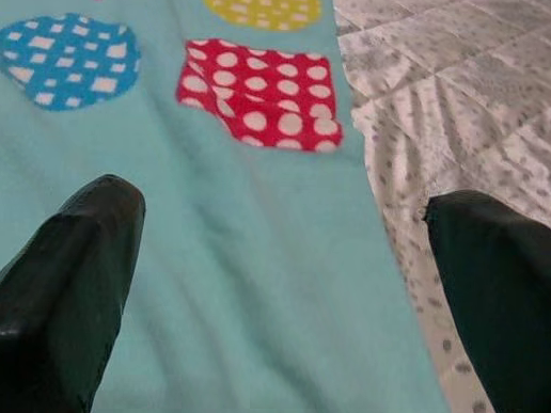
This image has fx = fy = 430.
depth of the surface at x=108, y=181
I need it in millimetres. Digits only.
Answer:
91
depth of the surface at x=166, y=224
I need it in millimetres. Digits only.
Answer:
248
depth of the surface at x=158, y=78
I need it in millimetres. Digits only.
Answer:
334
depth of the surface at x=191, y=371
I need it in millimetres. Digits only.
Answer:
203
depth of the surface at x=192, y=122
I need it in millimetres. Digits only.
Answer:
301
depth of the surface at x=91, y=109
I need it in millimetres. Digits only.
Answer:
301
